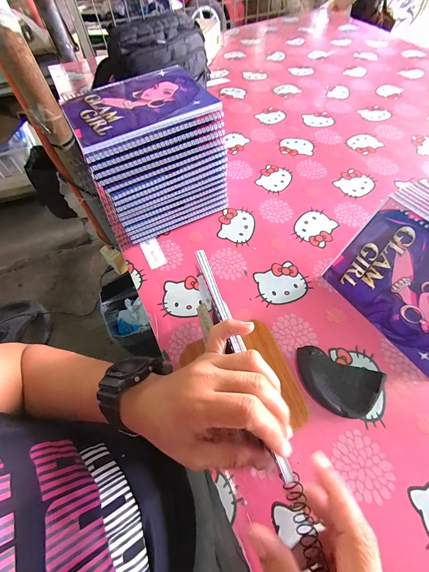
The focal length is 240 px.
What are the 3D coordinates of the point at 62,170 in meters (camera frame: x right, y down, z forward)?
(-0.424, -0.322, 0.682)

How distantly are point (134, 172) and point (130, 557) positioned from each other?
0.43 meters

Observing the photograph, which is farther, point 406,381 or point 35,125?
point 35,125

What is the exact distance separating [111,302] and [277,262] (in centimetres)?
79.3

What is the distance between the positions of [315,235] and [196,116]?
0.28 meters

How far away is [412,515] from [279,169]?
58.4 centimetres

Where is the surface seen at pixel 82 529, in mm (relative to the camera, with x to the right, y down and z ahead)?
(-103, 190, 189)

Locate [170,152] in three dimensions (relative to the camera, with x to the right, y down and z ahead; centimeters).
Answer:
(-6.3, -19.3, 35.1)

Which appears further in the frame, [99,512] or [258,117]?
[258,117]

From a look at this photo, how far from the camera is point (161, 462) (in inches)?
14.69

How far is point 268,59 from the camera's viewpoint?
883 mm

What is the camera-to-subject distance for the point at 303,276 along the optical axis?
40.4 cm

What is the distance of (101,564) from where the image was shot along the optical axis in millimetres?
185

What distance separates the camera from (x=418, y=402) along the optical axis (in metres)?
0.30

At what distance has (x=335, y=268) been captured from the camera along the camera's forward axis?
0.38 metres

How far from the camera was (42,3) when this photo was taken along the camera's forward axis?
843mm

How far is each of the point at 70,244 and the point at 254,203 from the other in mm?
1434

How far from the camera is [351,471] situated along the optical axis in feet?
0.90

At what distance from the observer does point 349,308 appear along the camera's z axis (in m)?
0.37

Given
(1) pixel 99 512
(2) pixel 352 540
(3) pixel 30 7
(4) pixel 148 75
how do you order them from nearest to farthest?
1. (2) pixel 352 540
2. (1) pixel 99 512
3. (4) pixel 148 75
4. (3) pixel 30 7

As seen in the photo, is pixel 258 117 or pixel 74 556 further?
pixel 258 117

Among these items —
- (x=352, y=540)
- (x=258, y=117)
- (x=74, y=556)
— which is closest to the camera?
(x=352, y=540)

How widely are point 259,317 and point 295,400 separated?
121 millimetres
